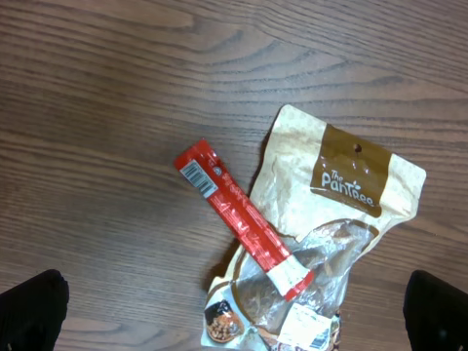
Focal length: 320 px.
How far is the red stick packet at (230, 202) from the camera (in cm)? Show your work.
True span ≈ 15.6 cm
Endpoints: (187, 150), (302, 290)
Span in pixels = √((302 − 187)² + (290 − 150)²) = 181 px
Depth = focal length × true span ÷ span in pixels = 320 × 15.6 ÷ 181 = 27.6 cm
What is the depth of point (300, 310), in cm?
28.3
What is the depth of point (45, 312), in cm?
7.4
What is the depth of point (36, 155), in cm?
25.3
